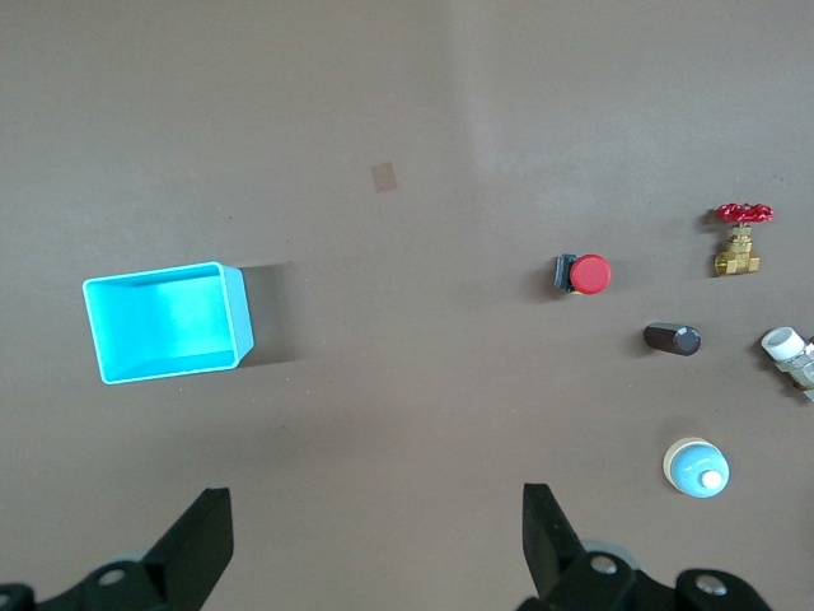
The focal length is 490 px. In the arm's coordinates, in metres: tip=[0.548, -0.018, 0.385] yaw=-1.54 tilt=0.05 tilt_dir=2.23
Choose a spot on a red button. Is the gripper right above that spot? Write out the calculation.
Red button: pixel (589, 276)
Where the gripper would land: (415, 325)
Gap right in the image ≈ 0.170 m
Gap up in the image ≈ 0.056 m
Image right, in the arm's axes = (cos(yaw), sin(yaw)) = (cos(-1.54), sin(-1.54)) = (0.031, -1.000)
Image up, in the arm's axes = (-sin(yaw), cos(yaw)) = (1.000, 0.031)
Move = gap right · image right + gap up · image up = 0.170 · (0.031, -1.000) + 0.056 · (1.000, 0.031) = (0.061, -0.168) m
Goal = tip + move = (0.548, -0.018) + (0.061, -0.168) = (0.609, -0.186) m
Length of the move = √(0.061² + (-0.168)²) = 0.179 m
Lined up (within 0.02 m)? 0.179 ≥ 0.02, so no
